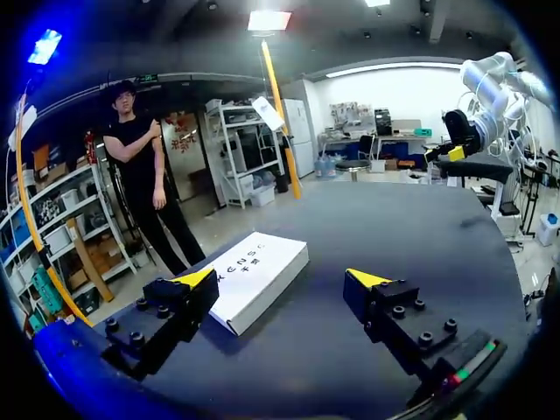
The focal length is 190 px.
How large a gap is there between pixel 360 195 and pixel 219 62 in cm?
367.0

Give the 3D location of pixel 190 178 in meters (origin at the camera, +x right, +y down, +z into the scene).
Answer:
(-1.658, -0.499, 3.054)

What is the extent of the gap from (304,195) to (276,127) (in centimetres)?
54.7

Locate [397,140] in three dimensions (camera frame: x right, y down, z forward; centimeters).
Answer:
(270.3, -151.6, 350.4)

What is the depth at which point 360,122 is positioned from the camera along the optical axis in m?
4.166

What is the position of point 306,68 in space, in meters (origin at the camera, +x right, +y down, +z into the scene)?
(0.670, -3.651, 3.922)

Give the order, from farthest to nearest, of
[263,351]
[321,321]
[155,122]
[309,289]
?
1. [155,122]
2. [309,289]
3. [321,321]
4. [263,351]

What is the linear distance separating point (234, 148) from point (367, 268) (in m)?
3.098

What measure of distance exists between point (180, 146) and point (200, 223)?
1.412m

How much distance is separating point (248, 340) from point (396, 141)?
461.0cm

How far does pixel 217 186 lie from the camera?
3373 millimetres

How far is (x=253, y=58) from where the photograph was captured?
2.924 m

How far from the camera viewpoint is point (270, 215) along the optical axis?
0.588 metres

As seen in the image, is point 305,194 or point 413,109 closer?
point 305,194

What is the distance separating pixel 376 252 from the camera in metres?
0.308

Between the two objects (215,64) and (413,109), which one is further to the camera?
(413,109)

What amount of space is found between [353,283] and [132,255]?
2650mm

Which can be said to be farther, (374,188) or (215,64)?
(215,64)

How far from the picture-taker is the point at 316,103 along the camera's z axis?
4.562 m

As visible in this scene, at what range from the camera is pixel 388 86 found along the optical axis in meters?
3.293

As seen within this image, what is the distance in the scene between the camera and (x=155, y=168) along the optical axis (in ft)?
3.256

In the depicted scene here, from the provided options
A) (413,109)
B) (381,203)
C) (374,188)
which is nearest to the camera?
(381,203)

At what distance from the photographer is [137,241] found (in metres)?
1.917
